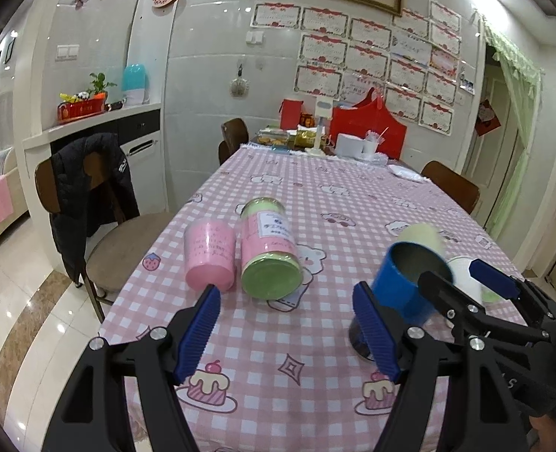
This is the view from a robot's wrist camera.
What's the distance from my viewpoint to the spot at pixel (100,312)?
0.752 m
How much farther into the scene does the spot at pixel (186,60) lie than the pink-and-green jar at (271,248)?
0.861 m
Is the pink cup at (208,256) farther from the camera than the spot at pixel (336,79), or is it the other way around?
the spot at pixel (336,79)
For this image, determine the depth of the spot at pixel (326,252).
0.352 m
How far away from the viewer does the spot at pixel (467,253) sit?
0.395 m
Need depth of the spot at pixel (225,40) from the camera.
1.031 m
Checking: how far is the spot at pixel (145,118) from my camera right now?
1.123 m
